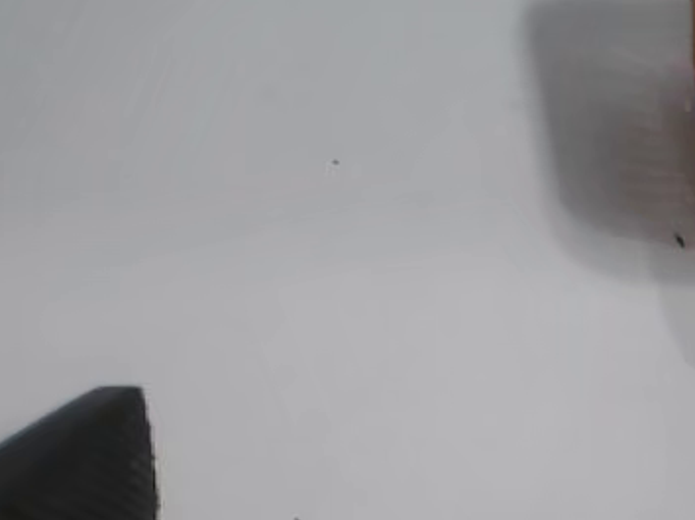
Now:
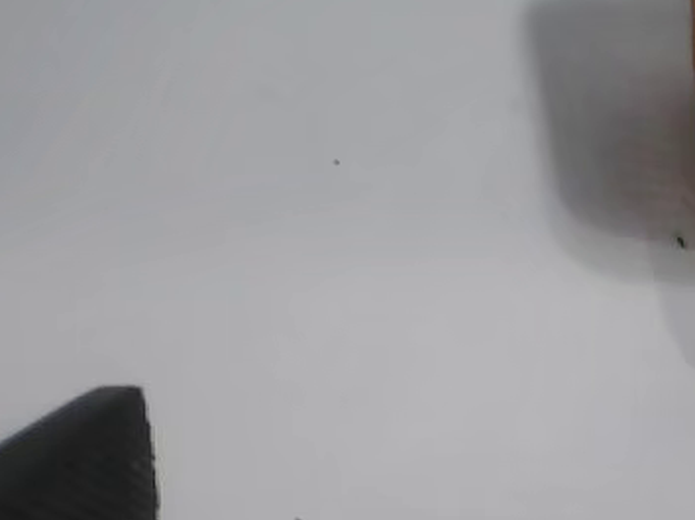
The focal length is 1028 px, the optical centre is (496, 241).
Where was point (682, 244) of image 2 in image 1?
[682, 244]
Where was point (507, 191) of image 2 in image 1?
[507, 191]
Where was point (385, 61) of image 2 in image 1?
[385, 61]
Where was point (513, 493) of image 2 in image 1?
[513, 494]
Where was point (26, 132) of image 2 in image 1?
[25, 132]
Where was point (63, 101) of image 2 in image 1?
[63, 100]
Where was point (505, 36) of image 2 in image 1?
[505, 35]
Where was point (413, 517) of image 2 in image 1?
[413, 517]
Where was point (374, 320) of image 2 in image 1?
[373, 321]
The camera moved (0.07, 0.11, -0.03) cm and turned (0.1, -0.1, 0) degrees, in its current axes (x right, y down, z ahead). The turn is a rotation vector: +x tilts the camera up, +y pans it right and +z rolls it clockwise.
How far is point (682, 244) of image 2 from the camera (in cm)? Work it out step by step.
Same point in image 1: (682, 244)
Lens distortion: small
With the camera's turn undone = (682, 244) rotated by (-0.1, 0.1, 0) degrees = (684, 246)
Parallax in x = 684 - 682 = 2 px, too small to triangulate
Depth ~ 46.5 cm
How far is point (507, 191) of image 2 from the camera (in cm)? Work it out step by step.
Same point in image 1: (507, 191)
Lens distortion: small
With the camera's turn undone = (507, 191) rotated by (-0.1, 0.1, 0) degrees = (509, 193)
Parallax in x = 509 - 507 = 2 px, too small to triangulate
Depth ~ 48.3 cm
